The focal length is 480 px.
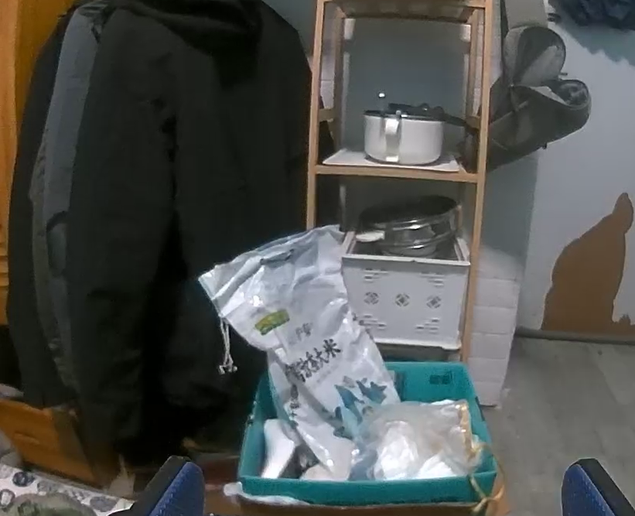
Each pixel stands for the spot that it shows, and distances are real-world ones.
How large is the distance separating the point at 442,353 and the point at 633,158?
112.7 cm

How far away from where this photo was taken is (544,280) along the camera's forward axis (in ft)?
5.127

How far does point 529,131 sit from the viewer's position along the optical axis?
0.779 m

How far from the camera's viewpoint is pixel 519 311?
1617 mm

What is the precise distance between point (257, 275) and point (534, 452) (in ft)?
2.904

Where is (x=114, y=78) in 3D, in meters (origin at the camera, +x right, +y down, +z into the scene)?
(-0.302, -0.271, 0.625)

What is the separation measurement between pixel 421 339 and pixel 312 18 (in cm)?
76.2

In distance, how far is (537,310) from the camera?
63.13 inches

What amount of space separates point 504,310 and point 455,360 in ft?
1.281

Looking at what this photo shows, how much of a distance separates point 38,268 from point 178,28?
1.412 feet

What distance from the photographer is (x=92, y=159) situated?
629 millimetres

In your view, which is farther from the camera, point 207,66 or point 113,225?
point 207,66

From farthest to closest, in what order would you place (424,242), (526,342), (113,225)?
(526,342), (424,242), (113,225)

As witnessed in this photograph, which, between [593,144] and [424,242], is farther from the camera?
[593,144]

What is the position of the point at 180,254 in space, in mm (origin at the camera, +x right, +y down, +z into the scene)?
(-209, -10, 709)

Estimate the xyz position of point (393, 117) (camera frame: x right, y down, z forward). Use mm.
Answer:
(122, -243, 787)

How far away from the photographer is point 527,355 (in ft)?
4.936

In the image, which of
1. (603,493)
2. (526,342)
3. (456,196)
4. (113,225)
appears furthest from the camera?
(526,342)

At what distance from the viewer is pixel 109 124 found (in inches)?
24.79

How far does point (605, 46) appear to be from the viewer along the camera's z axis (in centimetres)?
125.7

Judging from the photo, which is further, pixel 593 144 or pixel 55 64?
pixel 593 144

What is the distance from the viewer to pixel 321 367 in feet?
2.218

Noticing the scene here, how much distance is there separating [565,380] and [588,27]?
1.179 meters
